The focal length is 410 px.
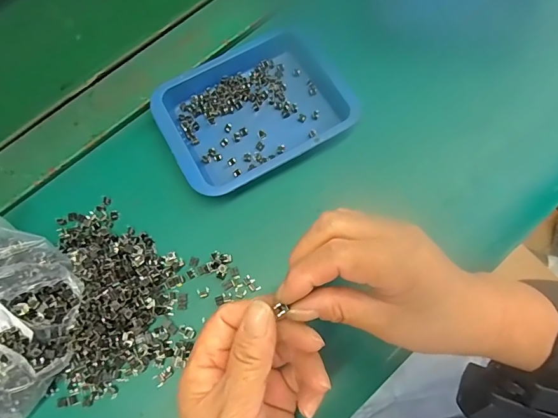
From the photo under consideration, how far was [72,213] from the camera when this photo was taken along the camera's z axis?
34.2 centimetres

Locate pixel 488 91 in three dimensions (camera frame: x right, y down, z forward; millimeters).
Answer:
(198, -111, 384)

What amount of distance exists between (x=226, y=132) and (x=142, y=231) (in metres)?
0.11

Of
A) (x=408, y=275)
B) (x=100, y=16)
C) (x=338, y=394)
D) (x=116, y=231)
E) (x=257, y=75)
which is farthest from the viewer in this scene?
(x=100, y=16)

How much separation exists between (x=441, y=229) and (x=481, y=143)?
0.293ft

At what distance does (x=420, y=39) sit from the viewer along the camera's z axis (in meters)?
0.41

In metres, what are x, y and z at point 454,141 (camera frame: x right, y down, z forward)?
(0.155, -0.060, 0.359)

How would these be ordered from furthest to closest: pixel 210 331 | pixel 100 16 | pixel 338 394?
pixel 100 16 > pixel 338 394 > pixel 210 331

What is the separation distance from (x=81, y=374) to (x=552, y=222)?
1.14 metres

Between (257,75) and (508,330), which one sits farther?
(257,75)

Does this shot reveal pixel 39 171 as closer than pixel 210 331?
No

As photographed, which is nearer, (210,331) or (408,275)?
(408,275)

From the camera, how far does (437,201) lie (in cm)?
34.1

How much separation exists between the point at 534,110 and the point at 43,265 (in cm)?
44.4

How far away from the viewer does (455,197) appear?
1.111ft

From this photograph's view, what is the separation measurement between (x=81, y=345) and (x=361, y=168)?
0.26m

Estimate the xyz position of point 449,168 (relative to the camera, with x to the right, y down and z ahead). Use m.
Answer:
(0.146, -0.035, 0.349)

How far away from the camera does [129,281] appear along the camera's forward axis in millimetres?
309

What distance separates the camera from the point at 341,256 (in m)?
0.20

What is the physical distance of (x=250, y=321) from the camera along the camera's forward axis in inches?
8.39

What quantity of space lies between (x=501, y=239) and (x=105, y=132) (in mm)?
344

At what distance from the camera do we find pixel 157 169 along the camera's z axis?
1.180 ft

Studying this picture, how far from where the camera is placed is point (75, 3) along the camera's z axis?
16.36 inches
